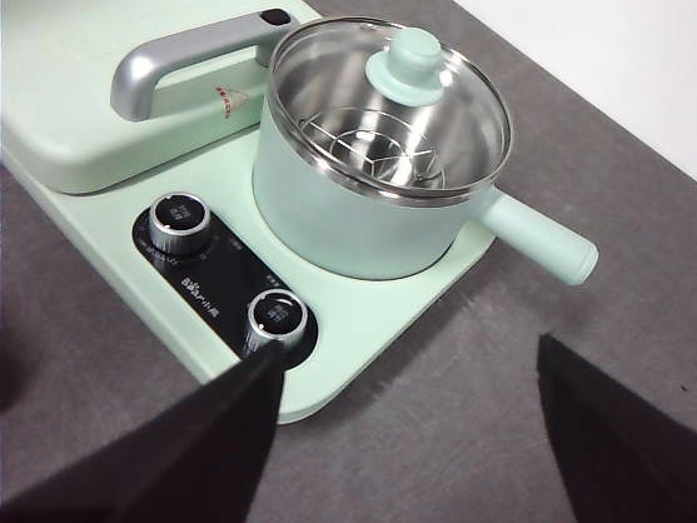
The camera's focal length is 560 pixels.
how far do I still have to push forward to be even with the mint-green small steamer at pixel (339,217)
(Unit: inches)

7.8

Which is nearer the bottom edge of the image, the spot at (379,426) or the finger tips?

the spot at (379,426)

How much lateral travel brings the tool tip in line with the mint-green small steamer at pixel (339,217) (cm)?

left 4.1

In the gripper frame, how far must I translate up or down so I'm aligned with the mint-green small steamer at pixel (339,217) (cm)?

down 4.3

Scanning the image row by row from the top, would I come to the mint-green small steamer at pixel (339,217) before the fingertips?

yes

